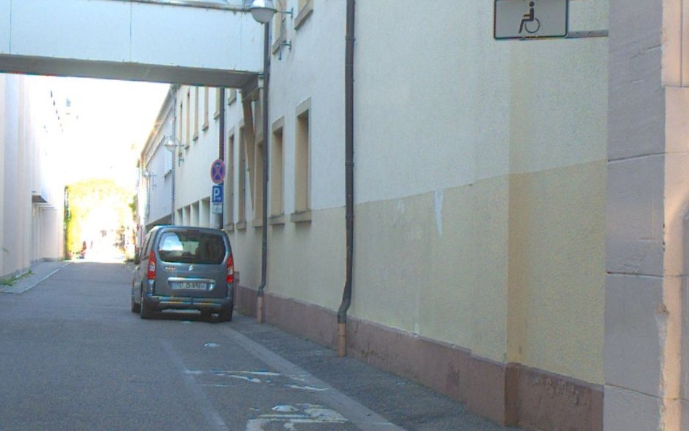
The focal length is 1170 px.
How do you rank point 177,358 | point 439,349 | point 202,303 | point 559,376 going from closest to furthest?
point 559,376
point 439,349
point 177,358
point 202,303

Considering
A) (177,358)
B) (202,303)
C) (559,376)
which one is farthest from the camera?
(202,303)

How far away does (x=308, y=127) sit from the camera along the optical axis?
18.7m

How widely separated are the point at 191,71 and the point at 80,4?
232 cm

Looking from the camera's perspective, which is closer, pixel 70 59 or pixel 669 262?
pixel 669 262

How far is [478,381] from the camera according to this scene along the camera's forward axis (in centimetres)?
909

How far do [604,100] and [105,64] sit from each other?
51.8 ft

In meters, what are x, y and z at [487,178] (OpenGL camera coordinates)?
(1.11, 0.27, -9.05)

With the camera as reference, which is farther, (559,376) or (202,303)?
(202,303)

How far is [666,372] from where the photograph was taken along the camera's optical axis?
3.49 m

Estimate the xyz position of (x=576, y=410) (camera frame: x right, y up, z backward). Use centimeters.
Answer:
(147, -117, -736)

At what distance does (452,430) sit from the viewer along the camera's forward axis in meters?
8.29

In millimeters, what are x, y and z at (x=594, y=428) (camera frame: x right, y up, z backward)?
(1513, -1228, -7055)

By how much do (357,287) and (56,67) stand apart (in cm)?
1040

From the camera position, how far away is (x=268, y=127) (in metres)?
21.9

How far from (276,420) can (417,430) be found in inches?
44.1

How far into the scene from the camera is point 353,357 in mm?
13919

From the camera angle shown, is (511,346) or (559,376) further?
(511,346)

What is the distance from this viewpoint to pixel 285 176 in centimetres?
2002

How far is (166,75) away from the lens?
74.8 ft

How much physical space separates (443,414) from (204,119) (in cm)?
2829

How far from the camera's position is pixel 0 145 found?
37814 millimetres

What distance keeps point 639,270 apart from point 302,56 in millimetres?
15002
